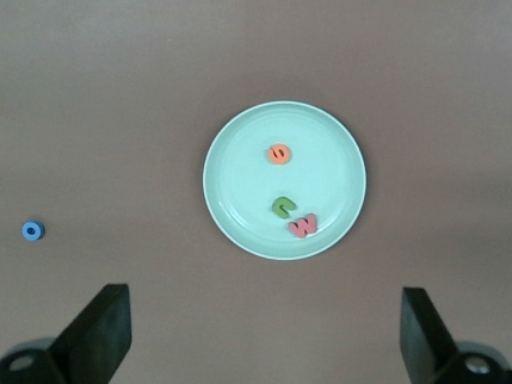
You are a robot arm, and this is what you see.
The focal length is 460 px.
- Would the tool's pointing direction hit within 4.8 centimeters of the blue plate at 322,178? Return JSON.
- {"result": false}
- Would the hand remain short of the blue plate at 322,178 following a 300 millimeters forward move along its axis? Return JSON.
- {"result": true}
